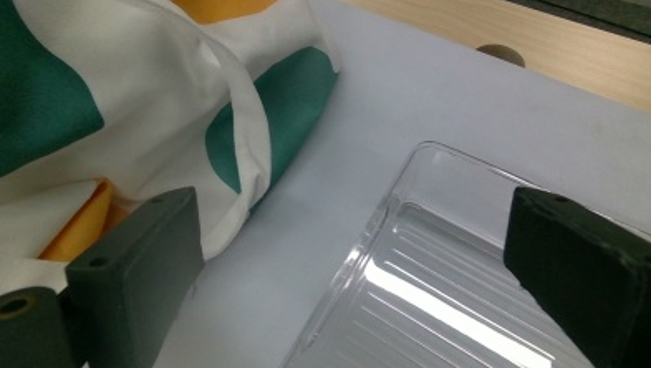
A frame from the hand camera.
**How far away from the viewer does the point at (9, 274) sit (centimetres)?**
Looks like 18.3 cm.

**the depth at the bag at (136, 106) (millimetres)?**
181 mm or so.

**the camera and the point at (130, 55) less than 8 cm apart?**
No

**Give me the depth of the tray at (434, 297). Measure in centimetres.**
23.1 cm.

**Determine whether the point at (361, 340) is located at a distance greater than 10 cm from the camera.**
Yes

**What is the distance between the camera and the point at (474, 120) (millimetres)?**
286 mm, roughly.

